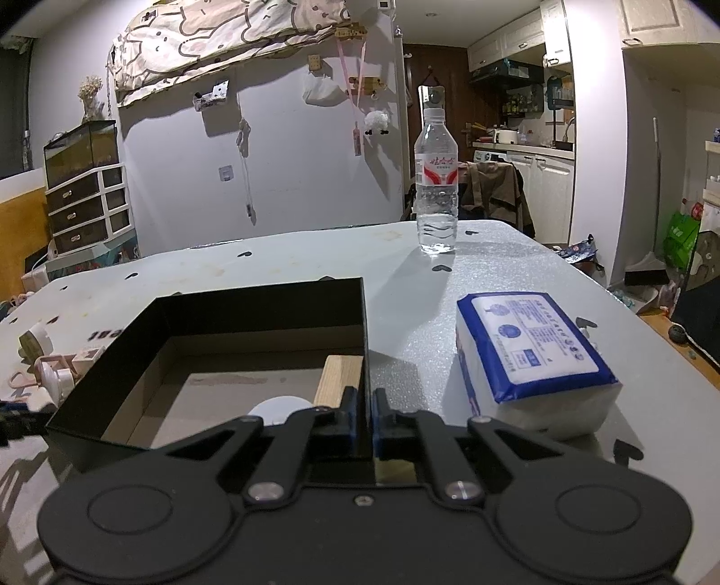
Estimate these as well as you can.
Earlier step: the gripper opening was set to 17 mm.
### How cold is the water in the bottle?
Can't tell from a photo.

### depth check: the point at pixel (252, 311) vs the spot at pixel (595, 232), which is farther
Reply in plain English.
Of the point at pixel (252, 311) and the spot at pixel (595, 232), the more distant from the viewpoint is the spot at pixel (595, 232).

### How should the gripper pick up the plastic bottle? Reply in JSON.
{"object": "plastic bottle", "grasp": "around the middle, from the side", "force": "gentle", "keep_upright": true}

### Check whether the distance from the camera to the spot at pixel (475, 106) exceeds 6 metres. Return a boolean.
False

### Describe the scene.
A gripper is held over a pale table with an open dark box, a clear plastic bottle and a blue and white package on it. Behind the table are a light wall with things hanging on it and a small set of drawers. A kitchen area with white cabinets can be seen through an opening.

### Could you check which is nearer to the camera, the spot at pixel (515, 405) or the spot at pixel (489, 213)? Reply in plain English.
Comparing the spot at pixel (515, 405) with the spot at pixel (489, 213), the nearer to the camera is the spot at pixel (515, 405).

### Where along the depth axis is the spot at pixel (250, 262), counting from the camera? Round it. Reply in plain English.
Looking through the camera, the spot at pixel (250, 262) is about 0.53 metres away.

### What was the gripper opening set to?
17 mm

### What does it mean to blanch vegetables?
Boil them briefly, then cool them quickly.

